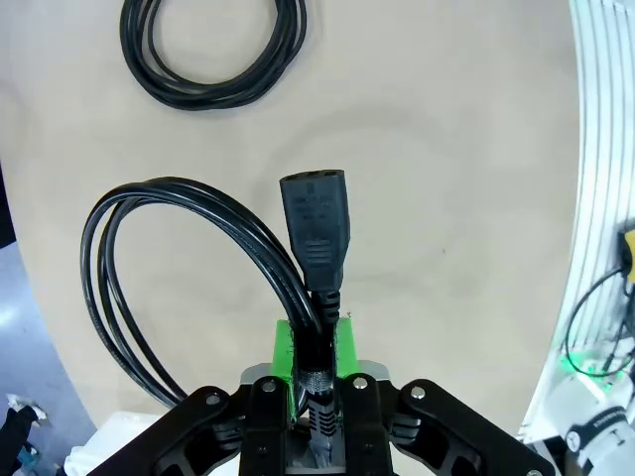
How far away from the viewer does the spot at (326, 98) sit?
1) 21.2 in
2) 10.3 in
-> 2)
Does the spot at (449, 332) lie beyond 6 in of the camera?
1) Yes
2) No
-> 1)
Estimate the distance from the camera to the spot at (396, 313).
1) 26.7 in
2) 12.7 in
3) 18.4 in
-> 2)
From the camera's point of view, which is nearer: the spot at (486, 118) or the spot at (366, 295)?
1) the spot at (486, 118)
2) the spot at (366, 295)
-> 1)
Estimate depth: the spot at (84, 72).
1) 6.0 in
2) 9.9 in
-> 2)
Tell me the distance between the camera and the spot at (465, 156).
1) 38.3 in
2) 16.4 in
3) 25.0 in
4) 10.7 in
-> 4)
